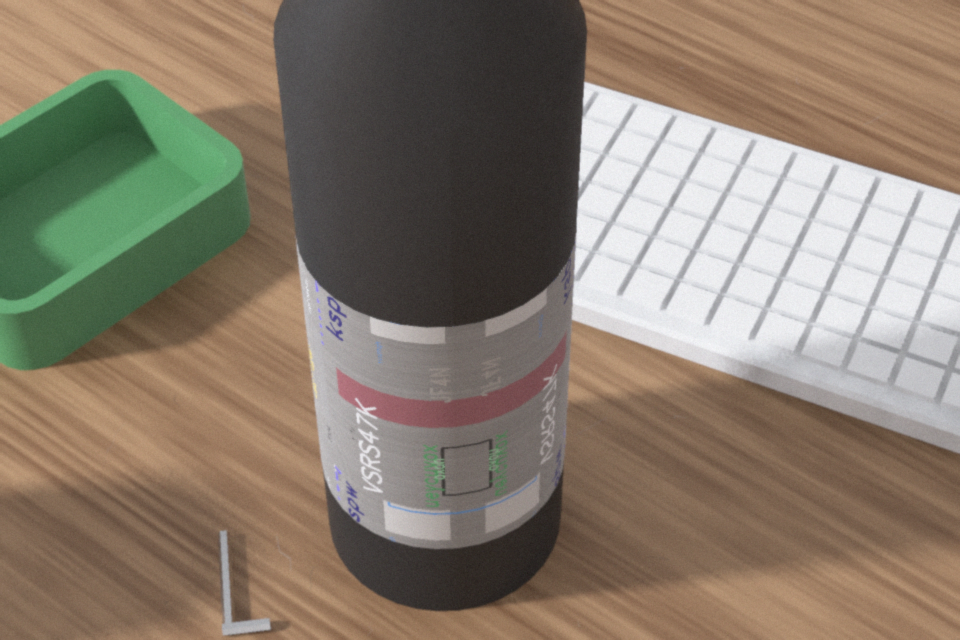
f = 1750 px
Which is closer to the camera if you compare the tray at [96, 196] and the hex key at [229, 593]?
The hex key
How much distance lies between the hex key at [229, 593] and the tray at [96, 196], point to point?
22.3 centimeters
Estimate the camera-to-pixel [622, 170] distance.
76.4 centimeters
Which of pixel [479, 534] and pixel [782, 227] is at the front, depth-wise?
Pixel [479, 534]
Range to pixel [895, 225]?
74.1 centimeters
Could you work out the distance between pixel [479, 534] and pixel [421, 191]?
16.6 centimeters
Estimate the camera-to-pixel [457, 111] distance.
45.9 centimeters
